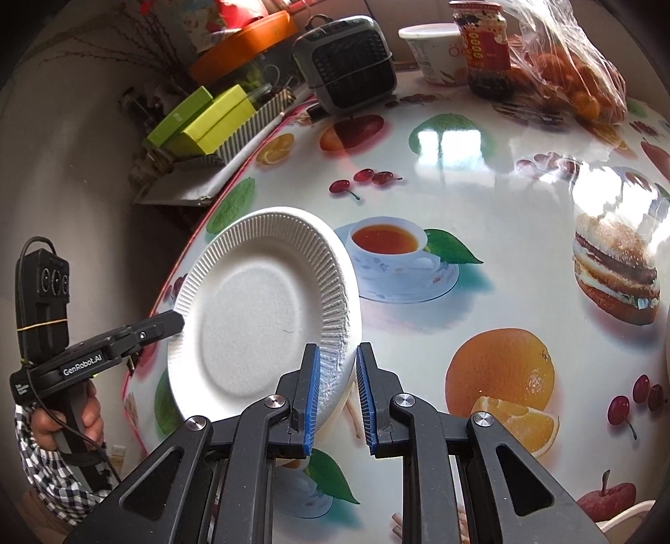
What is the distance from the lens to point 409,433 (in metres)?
0.065

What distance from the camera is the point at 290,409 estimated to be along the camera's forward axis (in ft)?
0.250

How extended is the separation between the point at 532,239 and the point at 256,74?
0.618 meters

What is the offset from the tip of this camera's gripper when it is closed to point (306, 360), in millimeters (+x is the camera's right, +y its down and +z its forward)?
(-12, -5, -26)

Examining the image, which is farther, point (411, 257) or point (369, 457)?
point (411, 257)

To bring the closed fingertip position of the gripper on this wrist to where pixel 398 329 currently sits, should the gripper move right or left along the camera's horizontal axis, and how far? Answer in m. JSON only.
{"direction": "right", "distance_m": 0.038}

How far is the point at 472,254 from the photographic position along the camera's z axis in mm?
150

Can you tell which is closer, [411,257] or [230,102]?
[411,257]

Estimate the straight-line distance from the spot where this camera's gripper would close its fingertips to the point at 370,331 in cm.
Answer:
3.6

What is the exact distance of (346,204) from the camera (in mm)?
217

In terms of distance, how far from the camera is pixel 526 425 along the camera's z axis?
0.093 m

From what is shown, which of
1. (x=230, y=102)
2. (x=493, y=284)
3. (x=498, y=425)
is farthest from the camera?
(x=230, y=102)

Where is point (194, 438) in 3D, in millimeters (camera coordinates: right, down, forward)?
(-40, 44, 57)

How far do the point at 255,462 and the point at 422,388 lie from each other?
0.343 ft

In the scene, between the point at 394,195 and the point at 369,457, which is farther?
the point at 394,195

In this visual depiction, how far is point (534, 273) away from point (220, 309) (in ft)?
0.727

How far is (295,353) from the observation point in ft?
0.469

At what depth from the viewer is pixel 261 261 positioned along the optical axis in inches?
7.05

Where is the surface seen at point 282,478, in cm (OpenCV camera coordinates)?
(-3.4, 12.7, 13.3)

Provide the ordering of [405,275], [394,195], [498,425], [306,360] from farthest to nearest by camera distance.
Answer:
[394,195]
[405,275]
[306,360]
[498,425]

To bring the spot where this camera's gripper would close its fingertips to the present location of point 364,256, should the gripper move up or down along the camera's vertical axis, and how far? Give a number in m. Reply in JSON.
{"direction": "up", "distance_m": 0.057}

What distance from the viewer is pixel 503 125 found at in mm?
185

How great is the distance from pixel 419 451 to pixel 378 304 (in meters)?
0.114

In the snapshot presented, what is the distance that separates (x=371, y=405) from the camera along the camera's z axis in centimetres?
7.8

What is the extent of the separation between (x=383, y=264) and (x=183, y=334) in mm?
173

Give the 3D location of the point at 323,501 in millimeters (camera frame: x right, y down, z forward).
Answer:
(-7, 132, 116)

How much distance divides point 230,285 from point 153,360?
0.179 meters
